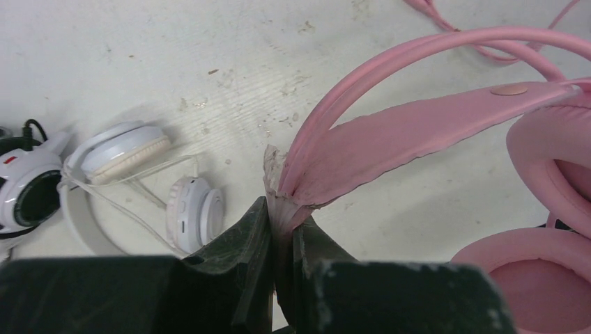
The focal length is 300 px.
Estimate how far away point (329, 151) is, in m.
0.123
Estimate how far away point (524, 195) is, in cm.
39.6
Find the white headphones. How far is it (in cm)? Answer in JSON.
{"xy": [132, 142], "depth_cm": 30.4}
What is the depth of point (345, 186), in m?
0.109
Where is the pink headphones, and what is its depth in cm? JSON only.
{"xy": [534, 260], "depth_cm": 19.4}
